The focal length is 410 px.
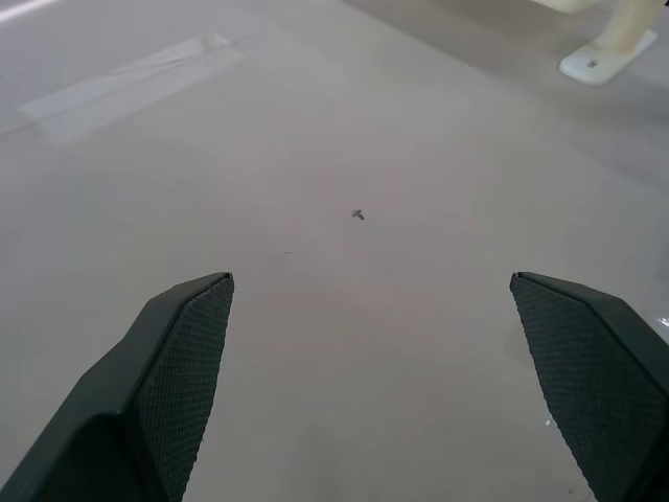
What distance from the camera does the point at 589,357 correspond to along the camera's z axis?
0.237ft

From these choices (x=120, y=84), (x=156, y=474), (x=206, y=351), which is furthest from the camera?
(x=120, y=84)

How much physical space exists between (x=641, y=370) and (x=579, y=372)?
0.014 metres

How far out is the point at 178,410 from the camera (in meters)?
0.068

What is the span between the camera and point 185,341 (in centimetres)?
7.2

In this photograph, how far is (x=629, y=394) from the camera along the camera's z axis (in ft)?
0.204

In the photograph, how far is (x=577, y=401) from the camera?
0.075 m

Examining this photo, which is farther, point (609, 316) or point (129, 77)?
point (129, 77)

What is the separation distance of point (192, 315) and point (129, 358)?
15 mm

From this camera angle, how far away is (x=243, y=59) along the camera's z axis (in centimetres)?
34.3

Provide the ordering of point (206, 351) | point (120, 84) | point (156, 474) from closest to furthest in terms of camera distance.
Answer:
point (156, 474) → point (206, 351) → point (120, 84)

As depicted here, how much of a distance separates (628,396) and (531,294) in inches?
1.33

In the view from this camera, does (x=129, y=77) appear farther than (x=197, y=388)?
Yes

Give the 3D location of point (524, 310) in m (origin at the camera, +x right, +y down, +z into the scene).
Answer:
(0.046, 0.014, 0.098)

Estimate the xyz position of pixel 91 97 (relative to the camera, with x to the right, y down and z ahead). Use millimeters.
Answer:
(-177, -115, 297)

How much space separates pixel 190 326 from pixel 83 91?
308 millimetres

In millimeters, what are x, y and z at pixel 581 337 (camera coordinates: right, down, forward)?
(46, 15, 74)

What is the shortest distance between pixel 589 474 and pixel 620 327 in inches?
1.05

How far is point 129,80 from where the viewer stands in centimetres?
31.5

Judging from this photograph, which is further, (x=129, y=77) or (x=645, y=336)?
(x=129, y=77)

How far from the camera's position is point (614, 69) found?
0.368 metres

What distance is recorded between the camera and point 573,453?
0.076 metres
